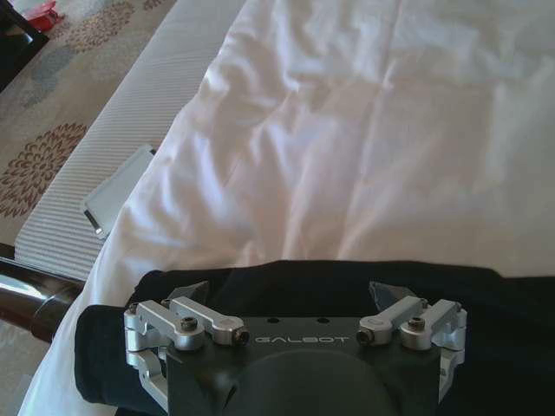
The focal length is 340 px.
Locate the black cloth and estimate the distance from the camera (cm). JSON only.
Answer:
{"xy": [512, 329], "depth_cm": 21.5}

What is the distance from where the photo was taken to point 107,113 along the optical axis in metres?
0.88

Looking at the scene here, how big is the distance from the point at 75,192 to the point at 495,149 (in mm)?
770

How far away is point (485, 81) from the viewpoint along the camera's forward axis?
335mm

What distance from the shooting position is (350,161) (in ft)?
1.07

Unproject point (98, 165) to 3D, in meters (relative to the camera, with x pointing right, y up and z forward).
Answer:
(-0.396, 0.102, 0.764)

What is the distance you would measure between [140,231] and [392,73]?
0.33 m

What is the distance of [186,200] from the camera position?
0.39 m

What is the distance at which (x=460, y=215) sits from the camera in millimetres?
271

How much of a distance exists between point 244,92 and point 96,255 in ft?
1.35

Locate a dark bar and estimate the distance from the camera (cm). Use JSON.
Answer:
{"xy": [30, 299], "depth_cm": 44.8}

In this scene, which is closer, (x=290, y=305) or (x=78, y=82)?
(x=290, y=305)

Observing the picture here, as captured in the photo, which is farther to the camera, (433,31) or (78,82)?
(78,82)

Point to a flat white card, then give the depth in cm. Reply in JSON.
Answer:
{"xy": [117, 193], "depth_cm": 68.3}

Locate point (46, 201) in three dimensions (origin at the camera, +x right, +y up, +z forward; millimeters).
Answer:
(-516, 22, 767)

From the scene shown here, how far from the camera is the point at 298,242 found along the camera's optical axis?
312 millimetres

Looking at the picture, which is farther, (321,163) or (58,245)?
(58,245)

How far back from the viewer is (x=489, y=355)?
212mm

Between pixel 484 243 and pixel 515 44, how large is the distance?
0.23 metres

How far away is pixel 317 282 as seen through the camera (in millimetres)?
261
